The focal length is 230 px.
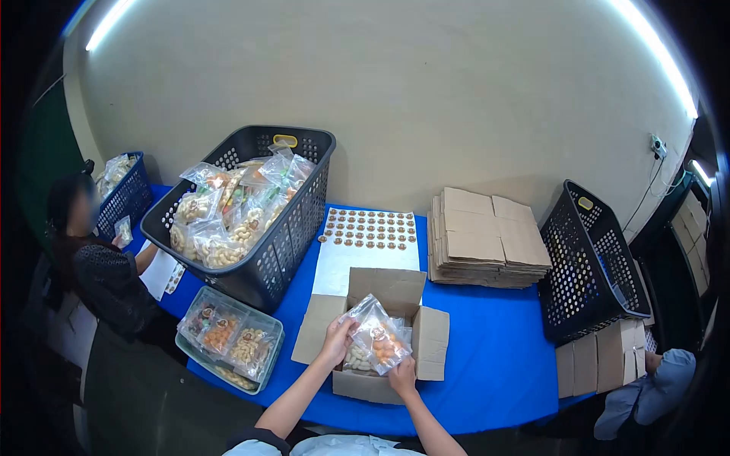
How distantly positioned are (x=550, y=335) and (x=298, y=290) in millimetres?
883

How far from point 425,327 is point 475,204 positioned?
48.9 cm

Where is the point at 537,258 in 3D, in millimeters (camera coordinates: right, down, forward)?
(561, 90, 625)

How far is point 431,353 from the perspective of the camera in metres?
0.52

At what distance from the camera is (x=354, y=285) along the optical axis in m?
0.59

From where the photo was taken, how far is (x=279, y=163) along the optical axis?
644mm

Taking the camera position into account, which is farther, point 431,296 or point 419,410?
point 431,296

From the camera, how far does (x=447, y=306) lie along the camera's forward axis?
0.70m

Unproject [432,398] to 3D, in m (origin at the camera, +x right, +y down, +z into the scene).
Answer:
(0.168, 0.440, 0.484)

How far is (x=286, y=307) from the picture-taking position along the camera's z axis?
2.236ft

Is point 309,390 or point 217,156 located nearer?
point 309,390

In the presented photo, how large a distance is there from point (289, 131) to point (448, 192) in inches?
23.86

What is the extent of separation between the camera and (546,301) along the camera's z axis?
637 mm

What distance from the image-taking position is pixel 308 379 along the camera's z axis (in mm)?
373

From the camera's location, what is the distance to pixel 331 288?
0.72 m

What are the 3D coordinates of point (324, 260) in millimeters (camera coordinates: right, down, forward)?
(-155, 100, 791)

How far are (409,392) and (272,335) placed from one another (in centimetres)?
37.7

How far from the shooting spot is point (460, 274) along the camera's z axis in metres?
0.70

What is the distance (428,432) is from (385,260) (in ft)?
1.87

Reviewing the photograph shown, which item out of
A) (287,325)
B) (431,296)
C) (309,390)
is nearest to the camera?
(309,390)

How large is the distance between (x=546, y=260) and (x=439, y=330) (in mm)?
452

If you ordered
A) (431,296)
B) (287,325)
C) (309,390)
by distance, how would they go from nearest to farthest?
1. (309,390)
2. (287,325)
3. (431,296)

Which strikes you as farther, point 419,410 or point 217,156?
point 217,156
